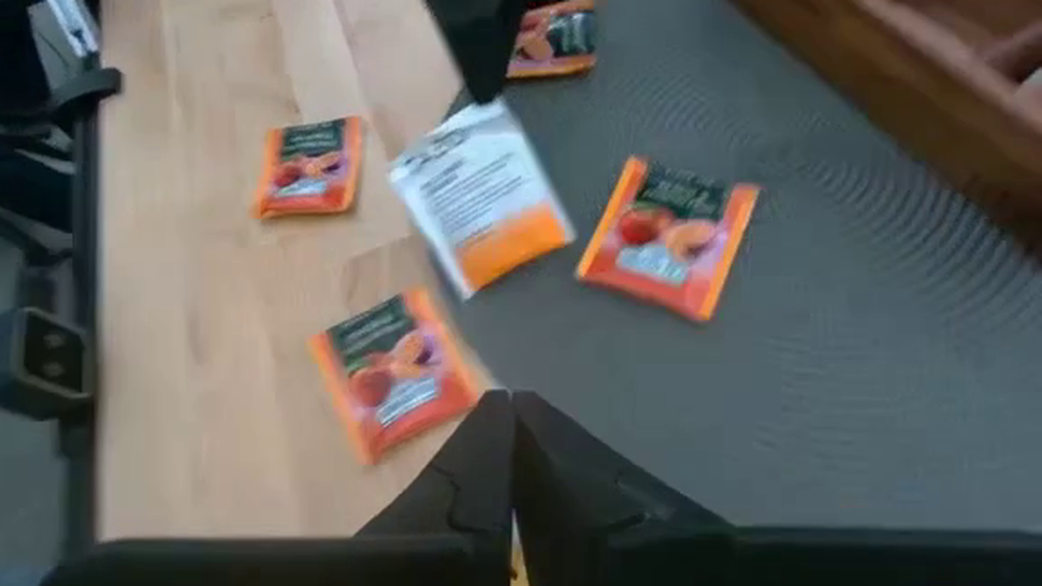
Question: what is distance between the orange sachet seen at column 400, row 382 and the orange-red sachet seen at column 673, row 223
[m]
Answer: Around 0.155 m

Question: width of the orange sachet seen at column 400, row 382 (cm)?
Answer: Around 6.4 cm

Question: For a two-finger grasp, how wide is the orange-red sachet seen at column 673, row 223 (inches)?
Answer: Around 2.5 in

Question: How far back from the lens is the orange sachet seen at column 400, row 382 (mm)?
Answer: Around 283 mm

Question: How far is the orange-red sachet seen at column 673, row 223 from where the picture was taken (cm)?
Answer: Around 28.8 cm

